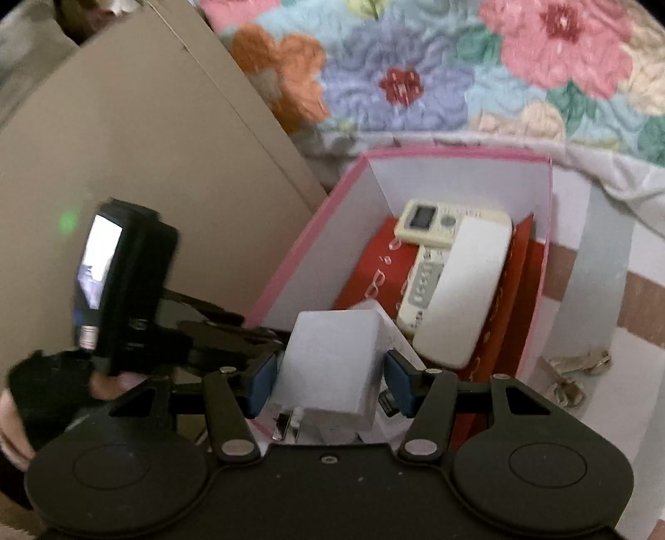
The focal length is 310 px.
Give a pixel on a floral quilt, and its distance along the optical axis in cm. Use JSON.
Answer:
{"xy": [415, 74], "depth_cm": 25.3}

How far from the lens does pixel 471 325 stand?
0.774 feet

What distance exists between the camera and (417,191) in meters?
0.323

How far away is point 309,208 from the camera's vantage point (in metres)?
0.359

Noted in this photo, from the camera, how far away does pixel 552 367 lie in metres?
0.200

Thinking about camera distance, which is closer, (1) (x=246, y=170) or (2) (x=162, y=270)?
(2) (x=162, y=270)

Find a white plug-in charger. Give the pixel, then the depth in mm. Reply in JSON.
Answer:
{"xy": [328, 357], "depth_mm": 129}

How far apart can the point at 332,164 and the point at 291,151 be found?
88mm

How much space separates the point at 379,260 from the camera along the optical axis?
33.7 centimetres

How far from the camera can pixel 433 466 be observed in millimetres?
52

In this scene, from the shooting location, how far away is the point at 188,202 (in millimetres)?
257

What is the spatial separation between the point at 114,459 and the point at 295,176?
32.8cm

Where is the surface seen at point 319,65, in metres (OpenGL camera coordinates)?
(-0.009, 0.241, -0.270)

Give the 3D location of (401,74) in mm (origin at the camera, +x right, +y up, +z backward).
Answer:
(75, 221, -257)

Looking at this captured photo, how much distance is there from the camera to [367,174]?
1.068 feet

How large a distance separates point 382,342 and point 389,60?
282 millimetres

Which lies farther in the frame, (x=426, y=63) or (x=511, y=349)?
(x=426, y=63)

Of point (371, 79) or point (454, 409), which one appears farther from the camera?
point (371, 79)

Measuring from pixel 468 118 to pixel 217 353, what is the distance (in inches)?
12.05
